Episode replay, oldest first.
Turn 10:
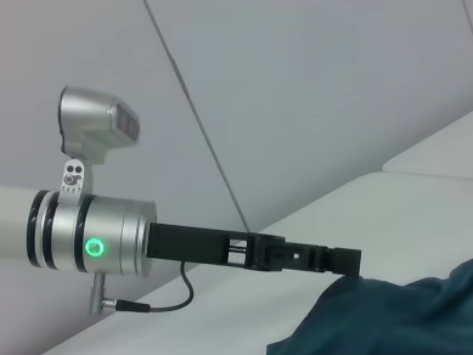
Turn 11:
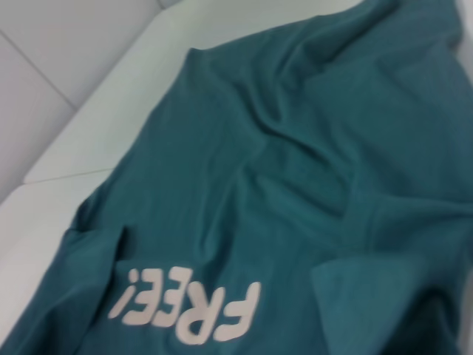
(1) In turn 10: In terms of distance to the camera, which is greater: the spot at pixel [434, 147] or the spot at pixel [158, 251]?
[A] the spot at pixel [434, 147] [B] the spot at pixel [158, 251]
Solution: [A] the spot at pixel [434, 147]
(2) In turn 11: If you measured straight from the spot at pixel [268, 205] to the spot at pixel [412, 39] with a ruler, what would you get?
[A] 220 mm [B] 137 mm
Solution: [A] 220 mm
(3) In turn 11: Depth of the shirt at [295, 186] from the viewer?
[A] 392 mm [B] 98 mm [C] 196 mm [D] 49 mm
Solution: [A] 392 mm
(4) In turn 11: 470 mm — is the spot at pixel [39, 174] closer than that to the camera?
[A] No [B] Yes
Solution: [A] No
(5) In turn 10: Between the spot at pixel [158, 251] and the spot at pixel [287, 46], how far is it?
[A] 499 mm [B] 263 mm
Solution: [A] 499 mm
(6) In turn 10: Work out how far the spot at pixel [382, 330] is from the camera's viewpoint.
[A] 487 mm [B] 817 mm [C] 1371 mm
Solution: [A] 487 mm
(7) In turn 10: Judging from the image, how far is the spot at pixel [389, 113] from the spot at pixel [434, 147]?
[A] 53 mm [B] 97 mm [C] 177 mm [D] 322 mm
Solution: [B] 97 mm
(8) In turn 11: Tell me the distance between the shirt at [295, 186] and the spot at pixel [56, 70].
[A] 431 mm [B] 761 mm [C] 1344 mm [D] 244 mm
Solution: [B] 761 mm
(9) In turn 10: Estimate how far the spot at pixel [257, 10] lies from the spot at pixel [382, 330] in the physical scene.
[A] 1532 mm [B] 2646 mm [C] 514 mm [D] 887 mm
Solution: [C] 514 mm
